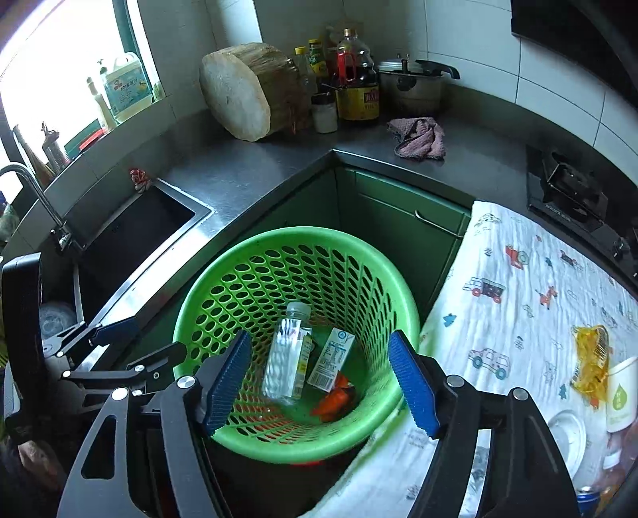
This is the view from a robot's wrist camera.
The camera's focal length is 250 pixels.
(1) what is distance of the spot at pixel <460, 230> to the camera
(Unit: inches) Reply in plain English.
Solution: 17.3 inches, roughly.
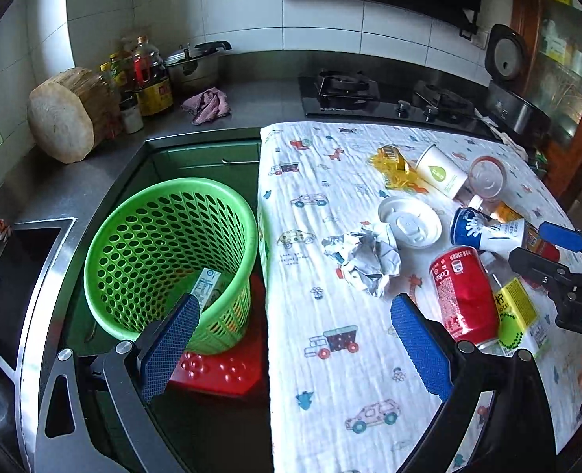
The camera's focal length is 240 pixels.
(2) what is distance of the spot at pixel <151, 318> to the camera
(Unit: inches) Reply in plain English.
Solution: 15.1 inches, roughly.
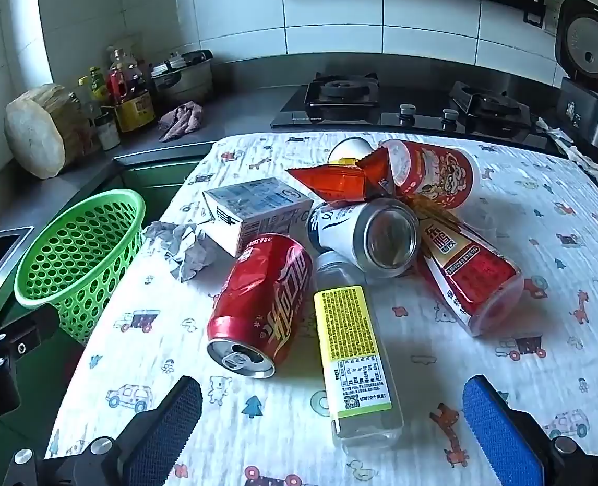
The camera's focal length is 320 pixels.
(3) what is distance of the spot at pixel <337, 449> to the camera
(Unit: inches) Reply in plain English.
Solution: 7.6 inches, roughly.
